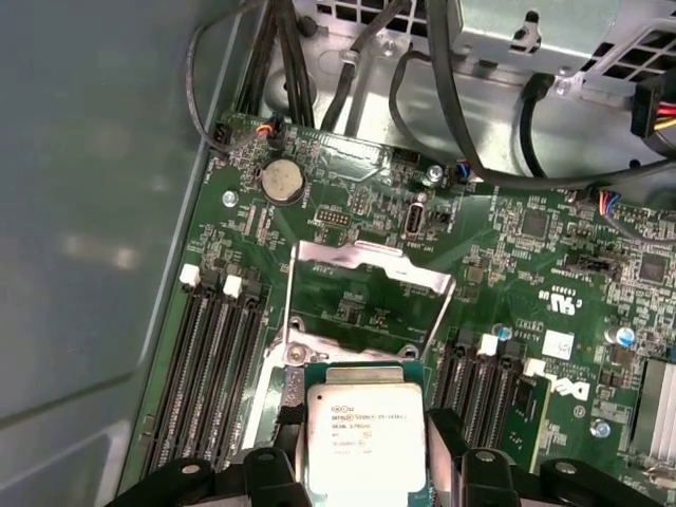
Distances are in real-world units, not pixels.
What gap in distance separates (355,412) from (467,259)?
0.302 ft

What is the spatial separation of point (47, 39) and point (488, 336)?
0.588 ft

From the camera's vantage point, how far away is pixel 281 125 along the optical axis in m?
0.195

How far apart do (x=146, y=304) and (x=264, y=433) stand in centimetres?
8.1

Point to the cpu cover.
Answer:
(371, 261)

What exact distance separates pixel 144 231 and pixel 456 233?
0.460 feet

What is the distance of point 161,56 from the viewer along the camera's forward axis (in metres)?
0.153

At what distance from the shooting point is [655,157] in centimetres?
21.2

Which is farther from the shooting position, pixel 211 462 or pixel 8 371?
pixel 211 462

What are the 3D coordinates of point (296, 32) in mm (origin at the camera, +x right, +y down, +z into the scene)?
(-22, -120, 219)

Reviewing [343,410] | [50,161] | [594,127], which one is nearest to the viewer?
[50,161]

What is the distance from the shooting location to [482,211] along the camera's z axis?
0.201m

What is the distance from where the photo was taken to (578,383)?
192mm

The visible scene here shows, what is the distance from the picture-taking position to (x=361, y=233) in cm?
20.2

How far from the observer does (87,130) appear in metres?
0.125

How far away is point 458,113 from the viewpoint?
0.502 feet

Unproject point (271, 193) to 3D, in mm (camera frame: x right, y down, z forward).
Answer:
(-32, -31, 200)

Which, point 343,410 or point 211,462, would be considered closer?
point 343,410
